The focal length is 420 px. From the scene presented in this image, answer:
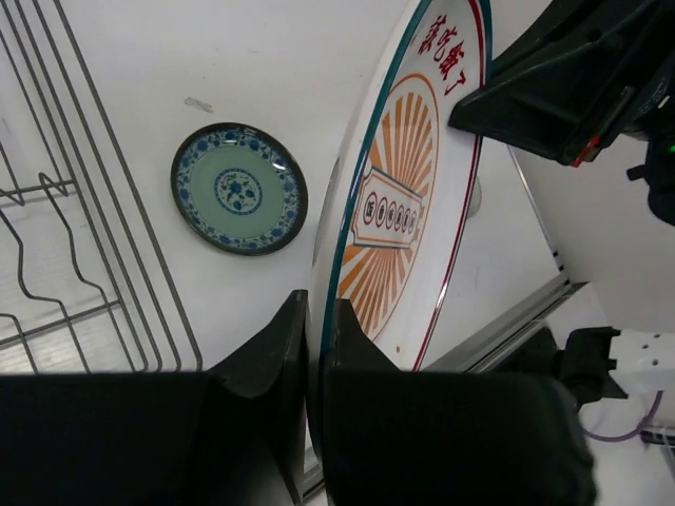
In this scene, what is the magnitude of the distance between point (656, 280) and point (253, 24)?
761mm

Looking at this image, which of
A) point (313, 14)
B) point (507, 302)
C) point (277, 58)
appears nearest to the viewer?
point (277, 58)

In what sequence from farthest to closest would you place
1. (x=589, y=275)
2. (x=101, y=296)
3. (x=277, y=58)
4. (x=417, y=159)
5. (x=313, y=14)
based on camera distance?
(x=589, y=275), (x=313, y=14), (x=277, y=58), (x=101, y=296), (x=417, y=159)

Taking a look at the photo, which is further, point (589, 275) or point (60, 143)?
point (589, 275)

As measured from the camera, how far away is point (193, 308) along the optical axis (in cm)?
39.6

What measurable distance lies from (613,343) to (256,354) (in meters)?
0.554

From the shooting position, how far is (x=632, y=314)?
2.473 ft

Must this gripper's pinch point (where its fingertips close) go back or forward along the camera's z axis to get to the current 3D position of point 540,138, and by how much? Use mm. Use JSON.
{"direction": "forward", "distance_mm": 90}

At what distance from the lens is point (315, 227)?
49.2 centimetres

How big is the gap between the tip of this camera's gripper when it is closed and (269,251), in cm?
30.2

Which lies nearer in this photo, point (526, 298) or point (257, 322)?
point (257, 322)

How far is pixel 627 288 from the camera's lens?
747 mm

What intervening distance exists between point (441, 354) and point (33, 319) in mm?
450

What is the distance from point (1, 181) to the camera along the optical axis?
0.338 metres

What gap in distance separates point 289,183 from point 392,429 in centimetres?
46.2

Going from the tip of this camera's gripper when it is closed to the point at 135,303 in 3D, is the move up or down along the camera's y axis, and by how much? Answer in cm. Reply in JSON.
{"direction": "down", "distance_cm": 2.5}

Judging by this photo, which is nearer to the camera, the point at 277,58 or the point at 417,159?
the point at 417,159

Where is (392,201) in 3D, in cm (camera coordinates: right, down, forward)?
(2.3, -2.3, 17.3)

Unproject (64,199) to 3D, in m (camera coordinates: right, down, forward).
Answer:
(-0.239, -0.050, 0.360)

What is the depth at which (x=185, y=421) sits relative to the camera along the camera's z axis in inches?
1.42

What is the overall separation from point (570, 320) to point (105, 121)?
75.3cm

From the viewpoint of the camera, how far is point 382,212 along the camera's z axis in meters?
0.166

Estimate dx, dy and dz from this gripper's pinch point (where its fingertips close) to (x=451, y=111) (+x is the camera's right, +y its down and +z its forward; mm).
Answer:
(64, -90, 58)

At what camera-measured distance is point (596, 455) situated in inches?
26.39

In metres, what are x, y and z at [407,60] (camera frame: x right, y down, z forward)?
(0.024, -0.068, 0.142)

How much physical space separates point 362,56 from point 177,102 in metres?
0.301

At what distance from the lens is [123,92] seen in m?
0.410
